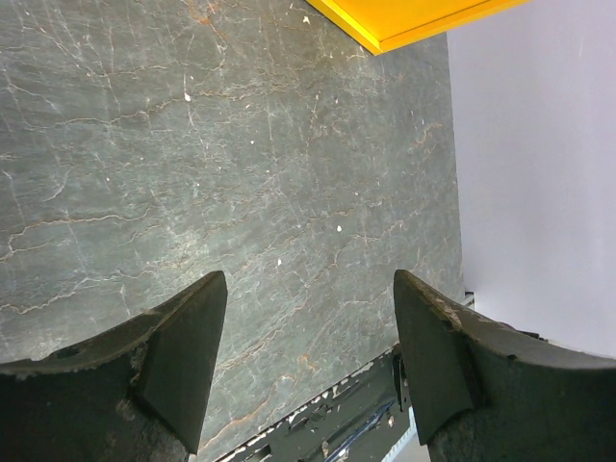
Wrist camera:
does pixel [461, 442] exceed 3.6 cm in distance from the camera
Yes
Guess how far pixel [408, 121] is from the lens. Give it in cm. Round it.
Around 56 cm.
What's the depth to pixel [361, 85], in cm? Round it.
I'd say 44 cm.
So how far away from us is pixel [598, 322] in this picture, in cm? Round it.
Pixel [598, 322] sits about 67 cm away.
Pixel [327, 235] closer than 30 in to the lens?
Yes
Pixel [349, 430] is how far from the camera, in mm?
Around 374 mm.
